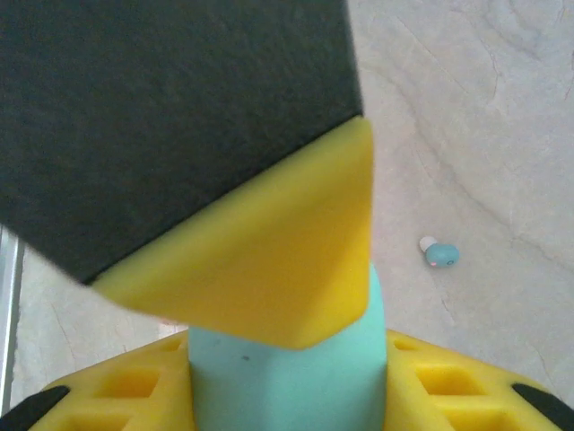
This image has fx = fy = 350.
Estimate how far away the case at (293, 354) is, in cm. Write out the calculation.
Real span ≈ 4.0 cm
Edge pixels: (190, 362), (386, 347)
Apparent span = √((386 - 190)² + (362 - 347)²) = 197 px
Depth = focal length × real span / apparent span = 350 × 4.0 / 197 = 7.1 cm
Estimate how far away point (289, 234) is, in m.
0.043
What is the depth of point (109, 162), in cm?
3.4
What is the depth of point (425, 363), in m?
0.071
